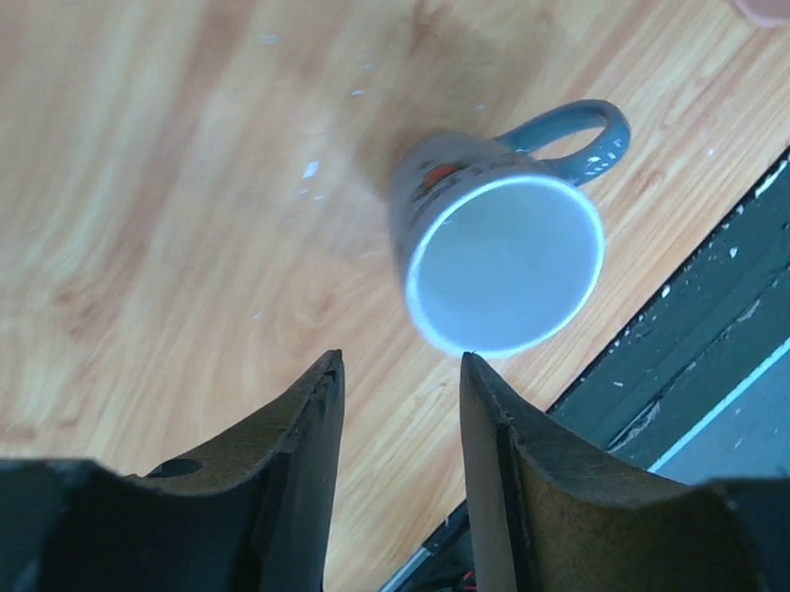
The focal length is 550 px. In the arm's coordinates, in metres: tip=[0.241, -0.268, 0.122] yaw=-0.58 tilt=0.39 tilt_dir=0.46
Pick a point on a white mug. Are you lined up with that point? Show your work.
White mug: at (495, 218)
Where the gripper would land: (349, 198)
Error right in the image ≈ 0.047 m
Error up in the image ≈ 0.012 m (measured parallel to the ground, though from here the point appears below the landing spot)
Image right, in the arm's axes = (cos(yaw), sin(yaw)) = (cos(-0.58), sin(-0.58)) = (0.836, -0.548)
Image up, in the arm's axes = (-sin(yaw), cos(yaw)) = (0.548, 0.836)
Move = error right · image right + error up · image up = 0.047 · (0.836, -0.548) + 0.012 · (0.548, 0.836) = (0.046, -0.016) m
Target = tip + move = (0.241, -0.268) + (0.046, -0.016) = (0.287, -0.284) m
Length of the move = √(0.046² + (-0.016)²) = 0.049 m
Lined up (within 0.02 m)? 0.049 ≥ 0.02, so no
